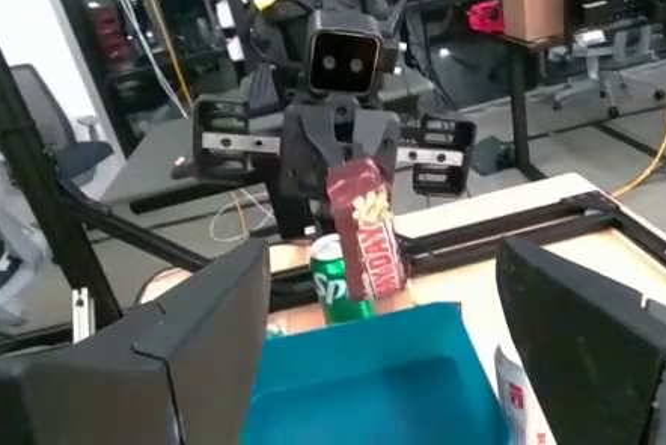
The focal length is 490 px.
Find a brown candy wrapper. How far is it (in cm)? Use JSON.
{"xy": [359, 195], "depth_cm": 22.1}
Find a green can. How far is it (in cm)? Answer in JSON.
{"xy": [342, 314], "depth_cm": 57.9}
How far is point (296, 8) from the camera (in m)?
0.360
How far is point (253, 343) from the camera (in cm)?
9.2
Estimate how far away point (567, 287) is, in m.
0.078
